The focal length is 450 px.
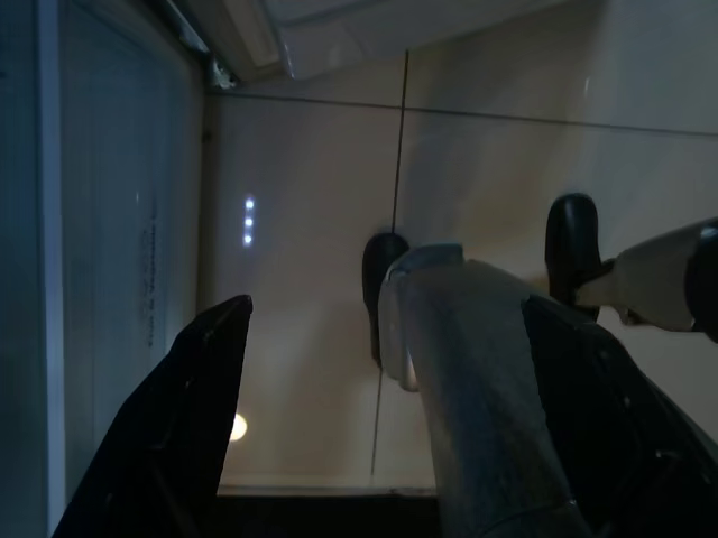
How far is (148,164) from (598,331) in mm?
388

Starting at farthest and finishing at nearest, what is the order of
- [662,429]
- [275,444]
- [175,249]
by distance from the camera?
1. [275,444]
2. [175,249]
3. [662,429]

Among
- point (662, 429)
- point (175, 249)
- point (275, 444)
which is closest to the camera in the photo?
point (662, 429)

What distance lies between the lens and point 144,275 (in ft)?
1.31

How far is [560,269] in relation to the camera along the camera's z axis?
594 millimetres

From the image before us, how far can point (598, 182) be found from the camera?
1.955 ft

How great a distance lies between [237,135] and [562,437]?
1.770 ft

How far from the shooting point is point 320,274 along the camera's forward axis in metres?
0.61

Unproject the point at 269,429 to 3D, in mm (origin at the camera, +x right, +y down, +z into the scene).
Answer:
(-131, 234, 651)

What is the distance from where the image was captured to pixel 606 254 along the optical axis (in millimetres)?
619

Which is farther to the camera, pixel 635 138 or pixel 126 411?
pixel 635 138

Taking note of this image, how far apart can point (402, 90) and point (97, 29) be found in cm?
38.1

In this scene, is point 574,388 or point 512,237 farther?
point 512,237

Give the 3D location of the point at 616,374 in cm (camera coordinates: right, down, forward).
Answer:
(4.4, 1.8, 7.6)

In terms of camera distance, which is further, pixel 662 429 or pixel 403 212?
pixel 403 212

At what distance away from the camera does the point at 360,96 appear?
0.57 m

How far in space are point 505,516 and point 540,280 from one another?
57.9 centimetres

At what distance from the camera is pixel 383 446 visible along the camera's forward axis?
66.9 centimetres

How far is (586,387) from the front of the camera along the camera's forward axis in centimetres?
8.1

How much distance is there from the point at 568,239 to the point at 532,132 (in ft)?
0.48

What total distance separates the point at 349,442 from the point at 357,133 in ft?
1.46

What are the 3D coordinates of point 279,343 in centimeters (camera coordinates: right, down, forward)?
(-11.1, 10.3, 62.2)

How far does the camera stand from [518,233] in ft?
2.02
